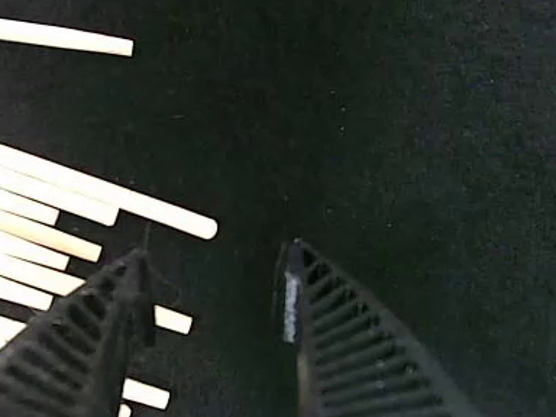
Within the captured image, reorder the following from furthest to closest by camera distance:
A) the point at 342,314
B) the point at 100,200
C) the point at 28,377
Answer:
the point at 100,200 → the point at 342,314 → the point at 28,377

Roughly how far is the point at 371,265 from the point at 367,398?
98 millimetres

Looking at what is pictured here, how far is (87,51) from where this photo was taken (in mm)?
182

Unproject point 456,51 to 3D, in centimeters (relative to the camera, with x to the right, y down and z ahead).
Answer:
(5.4, -4.8, 20.6)

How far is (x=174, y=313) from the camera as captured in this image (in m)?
0.178

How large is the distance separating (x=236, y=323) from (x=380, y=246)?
0.047 meters

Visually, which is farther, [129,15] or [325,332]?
[129,15]

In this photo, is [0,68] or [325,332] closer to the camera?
[325,332]

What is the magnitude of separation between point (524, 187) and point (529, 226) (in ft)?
0.038

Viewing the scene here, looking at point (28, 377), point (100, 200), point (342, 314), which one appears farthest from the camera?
point (100, 200)

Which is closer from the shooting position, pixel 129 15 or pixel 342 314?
pixel 342 314

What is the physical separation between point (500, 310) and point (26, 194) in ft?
0.449

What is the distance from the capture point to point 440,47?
0.673 feet

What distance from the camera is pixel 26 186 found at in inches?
6.77

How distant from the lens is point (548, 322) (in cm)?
20.0

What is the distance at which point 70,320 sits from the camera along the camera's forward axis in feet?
0.350

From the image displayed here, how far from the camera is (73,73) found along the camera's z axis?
18.1 centimetres

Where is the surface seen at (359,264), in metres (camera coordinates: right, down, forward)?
(0.023, 0.016, 0.191)

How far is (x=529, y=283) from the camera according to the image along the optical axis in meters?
0.201

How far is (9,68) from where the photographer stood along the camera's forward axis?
177 mm

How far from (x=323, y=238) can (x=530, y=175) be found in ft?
0.216

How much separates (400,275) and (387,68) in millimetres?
61

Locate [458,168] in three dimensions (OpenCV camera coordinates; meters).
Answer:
(0.053, -0.012, 0.201)
